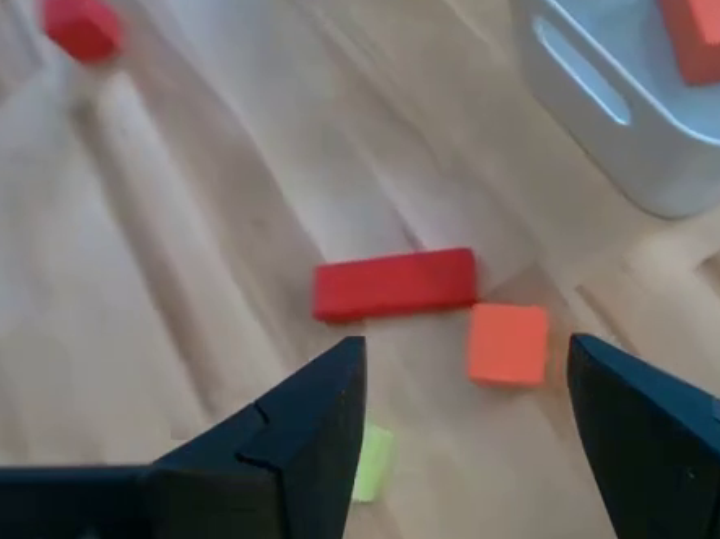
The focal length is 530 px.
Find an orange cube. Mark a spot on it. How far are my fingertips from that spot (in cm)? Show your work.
Where the fingertips would meet: pixel (474, 356), depth ≈ 10.9 cm
Orange cube: pixel (507, 344), depth ≈ 20.7 cm
Forward = object depth - fingertip depth = 20.7 - 10.9 = 9.8 cm
Right of the fingertips ≈ 2.3 cm
Down from the fingertips ≈ 1.2 cm
Total distance = √(forward² + right² + down²) = √(9.8² + 2.3² + 1.2²) = 10.1 cm
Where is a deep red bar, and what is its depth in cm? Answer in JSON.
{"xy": [392, 284], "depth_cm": 24.0}
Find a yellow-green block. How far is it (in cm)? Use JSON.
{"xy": [373, 458], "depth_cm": 22.5}
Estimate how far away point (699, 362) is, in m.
0.22
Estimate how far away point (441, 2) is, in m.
0.30
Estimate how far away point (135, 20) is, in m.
0.34
